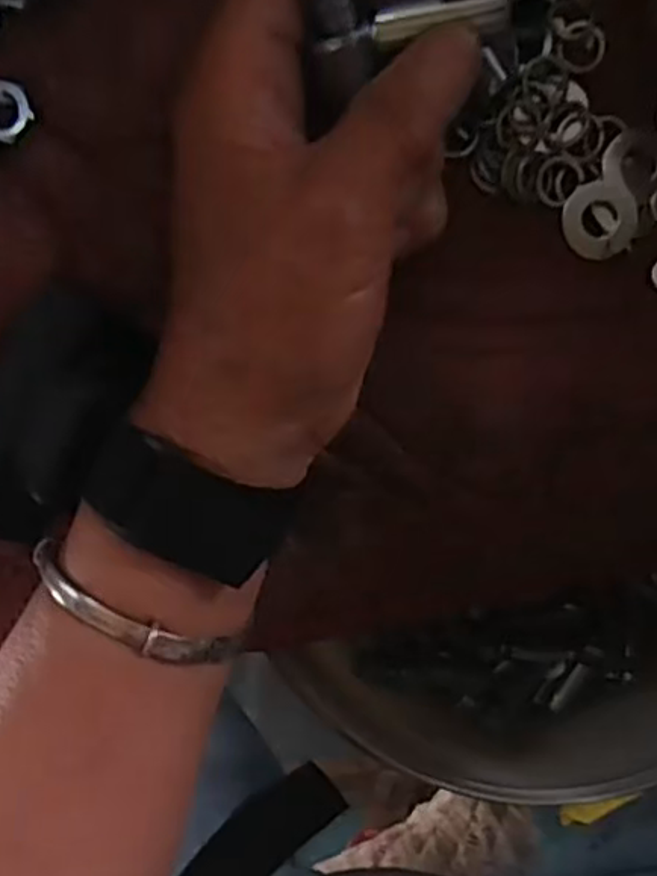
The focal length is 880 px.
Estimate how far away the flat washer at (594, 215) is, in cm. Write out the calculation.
Edges: (601, 178), (601, 261)
True span ~ 2.4 cm
Apparent span = 261 - 178 = 83 px
Distance from the camera = focal length * true span / apparent span = 880 * 2.4 / 83 = 25.4 cm
